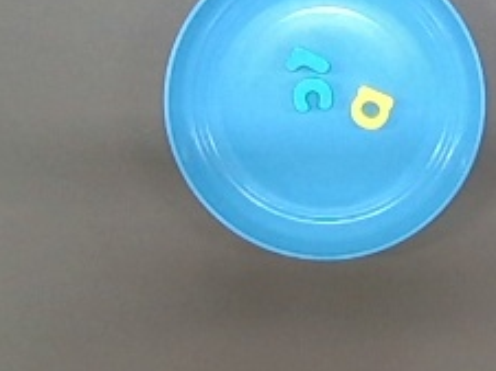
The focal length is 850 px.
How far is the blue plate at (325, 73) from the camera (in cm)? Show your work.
Real size ≈ 19.6 cm
Edge pixels: (165, 102), (483, 102)
Apparent size = 483 - 165 = 318 px
Distance = focal length × real size / apparent size = 850 × 19.6 / 318 = 52.4 cm
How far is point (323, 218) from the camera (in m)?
0.554
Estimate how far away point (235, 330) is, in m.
0.581
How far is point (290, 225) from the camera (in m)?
0.550
